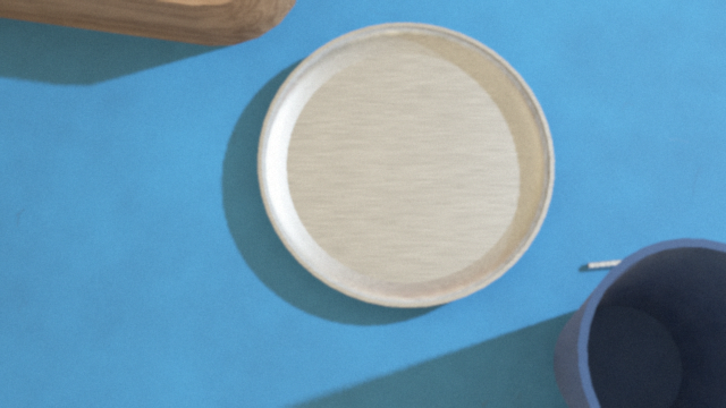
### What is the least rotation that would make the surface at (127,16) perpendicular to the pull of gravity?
90 degrees

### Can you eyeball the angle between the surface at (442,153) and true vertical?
90 degrees

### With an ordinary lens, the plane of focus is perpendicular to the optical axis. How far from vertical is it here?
77 degrees

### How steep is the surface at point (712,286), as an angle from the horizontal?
81 degrees

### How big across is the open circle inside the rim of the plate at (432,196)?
128 millimeters

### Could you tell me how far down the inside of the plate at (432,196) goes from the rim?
8 millimeters

